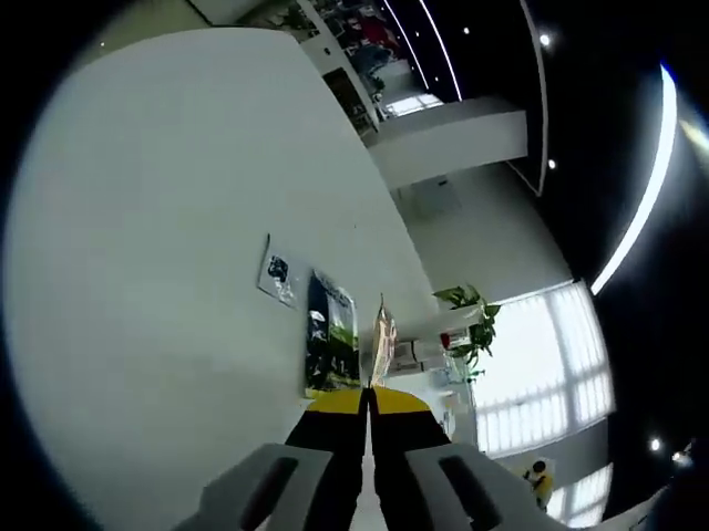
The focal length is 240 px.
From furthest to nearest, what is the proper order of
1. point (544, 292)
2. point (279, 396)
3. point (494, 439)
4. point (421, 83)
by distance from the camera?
point (421, 83) > point (544, 292) > point (494, 439) > point (279, 396)

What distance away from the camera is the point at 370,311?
1.393 ft

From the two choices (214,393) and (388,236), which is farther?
(388,236)

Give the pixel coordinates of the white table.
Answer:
(166, 221)

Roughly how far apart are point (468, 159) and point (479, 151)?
0.187 metres

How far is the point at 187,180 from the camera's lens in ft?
0.431

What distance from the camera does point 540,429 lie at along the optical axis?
5.029ft

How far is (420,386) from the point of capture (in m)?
0.656

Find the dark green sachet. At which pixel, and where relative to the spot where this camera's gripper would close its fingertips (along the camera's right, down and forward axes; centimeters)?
(330, 339), offset (-3.7, 1.8, 13.9)

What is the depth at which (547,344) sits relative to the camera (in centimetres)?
189.4

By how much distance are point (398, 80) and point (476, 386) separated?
6428mm

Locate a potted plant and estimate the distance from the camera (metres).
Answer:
(480, 335), 0.960 metres

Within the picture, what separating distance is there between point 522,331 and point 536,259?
920 millimetres

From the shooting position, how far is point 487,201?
2.872 meters

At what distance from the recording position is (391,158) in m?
2.390

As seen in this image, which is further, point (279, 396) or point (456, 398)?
point (456, 398)

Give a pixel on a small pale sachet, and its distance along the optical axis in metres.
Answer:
[278,271], 0.220 metres

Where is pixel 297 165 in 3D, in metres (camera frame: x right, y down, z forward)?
(-0.099, -0.169, 0.305)

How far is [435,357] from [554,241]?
3104 millimetres

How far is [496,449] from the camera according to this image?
163.2 cm

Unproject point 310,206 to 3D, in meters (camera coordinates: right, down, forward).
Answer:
(-0.077, -0.105, 0.316)
